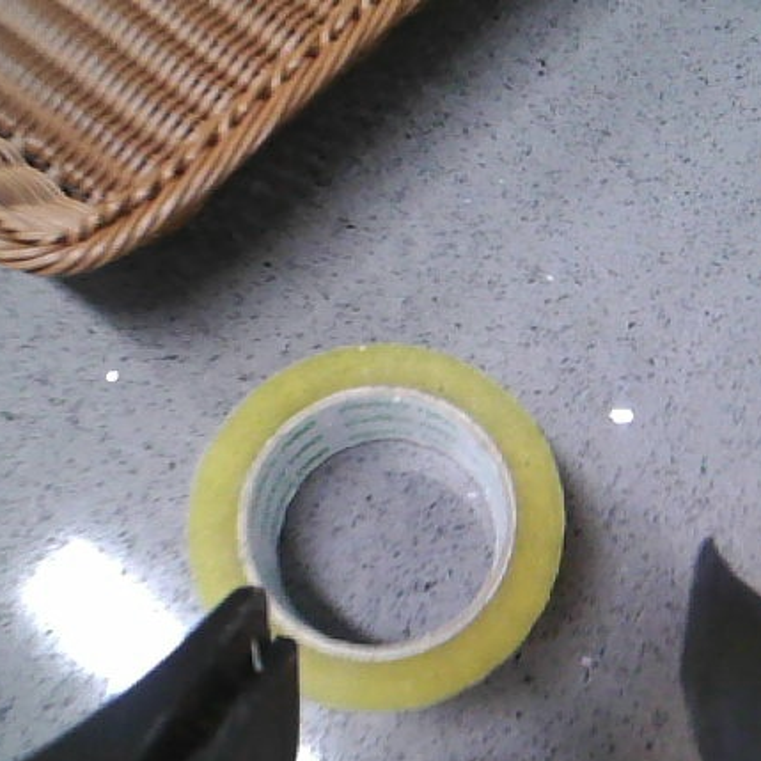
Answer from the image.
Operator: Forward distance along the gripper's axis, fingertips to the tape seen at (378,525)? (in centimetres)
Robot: 17.3 cm
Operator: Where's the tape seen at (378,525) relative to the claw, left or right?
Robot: left
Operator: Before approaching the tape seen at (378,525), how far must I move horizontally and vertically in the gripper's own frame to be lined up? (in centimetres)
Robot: left: 3.6 cm and down: 7.6 cm
